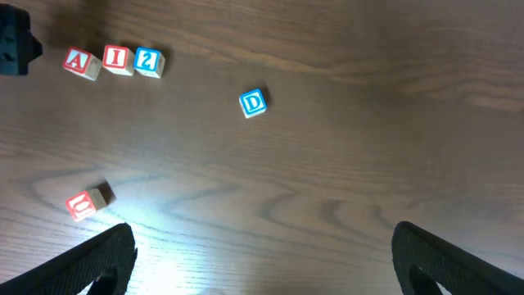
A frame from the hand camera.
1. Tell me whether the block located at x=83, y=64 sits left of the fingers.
Yes
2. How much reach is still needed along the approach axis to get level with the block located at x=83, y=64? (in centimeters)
28.6 centimeters
